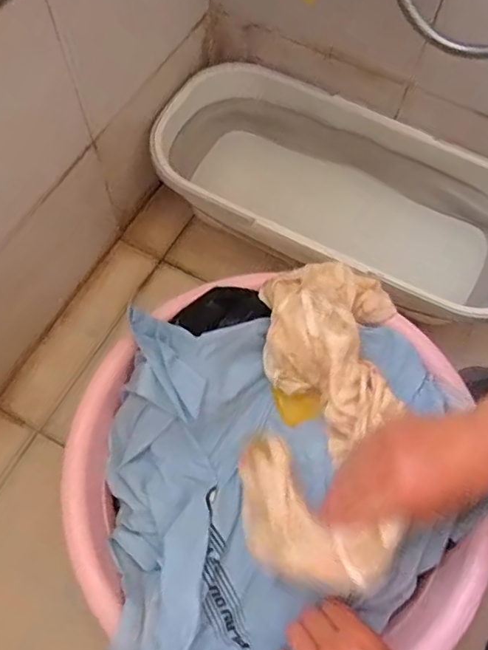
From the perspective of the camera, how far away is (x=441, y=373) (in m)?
0.54

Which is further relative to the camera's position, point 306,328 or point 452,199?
point 452,199

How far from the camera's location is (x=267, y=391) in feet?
1.77

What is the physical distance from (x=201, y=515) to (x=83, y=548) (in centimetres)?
11.3

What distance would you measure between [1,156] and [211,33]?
35.4 cm

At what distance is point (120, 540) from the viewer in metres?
0.50

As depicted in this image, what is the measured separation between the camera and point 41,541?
0.64m

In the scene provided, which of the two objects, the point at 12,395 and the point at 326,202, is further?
the point at 326,202

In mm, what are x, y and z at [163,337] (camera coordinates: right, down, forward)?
(-82, 12, 522)

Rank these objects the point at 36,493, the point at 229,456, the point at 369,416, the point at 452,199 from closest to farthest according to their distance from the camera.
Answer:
the point at 369,416 → the point at 229,456 → the point at 36,493 → the point at 452,199

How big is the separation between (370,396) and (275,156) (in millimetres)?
479

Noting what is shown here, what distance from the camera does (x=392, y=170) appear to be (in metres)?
0.78

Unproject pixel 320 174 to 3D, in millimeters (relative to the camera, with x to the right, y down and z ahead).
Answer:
(123, -243, 830)

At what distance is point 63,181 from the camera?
0.66 metres

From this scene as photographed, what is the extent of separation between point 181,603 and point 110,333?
1.274ft

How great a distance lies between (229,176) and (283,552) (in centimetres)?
62.0

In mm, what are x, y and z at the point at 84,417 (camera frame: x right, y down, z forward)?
(-176, 102, 568)

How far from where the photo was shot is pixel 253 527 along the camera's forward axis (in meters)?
0.44

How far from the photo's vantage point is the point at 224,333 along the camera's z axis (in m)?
0.51

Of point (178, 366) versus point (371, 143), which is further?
point (371, 143)

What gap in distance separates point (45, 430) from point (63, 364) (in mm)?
90

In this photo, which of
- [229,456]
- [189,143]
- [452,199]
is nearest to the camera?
[229,456]

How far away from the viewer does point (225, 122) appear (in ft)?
2.68
